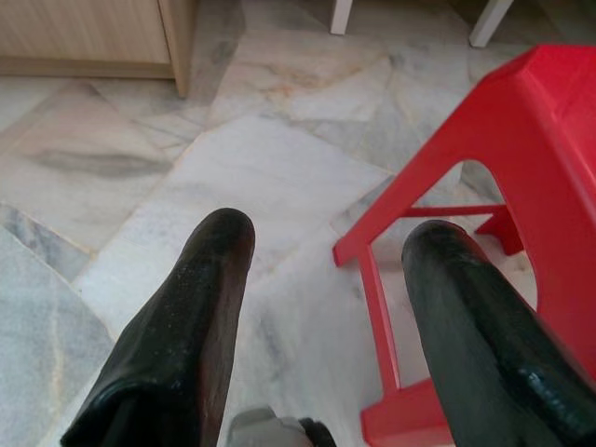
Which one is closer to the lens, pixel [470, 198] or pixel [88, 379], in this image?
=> pixel [88, 379]
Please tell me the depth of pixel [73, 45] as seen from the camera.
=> 26.8 inches
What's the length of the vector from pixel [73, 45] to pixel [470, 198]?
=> 33.0 inches
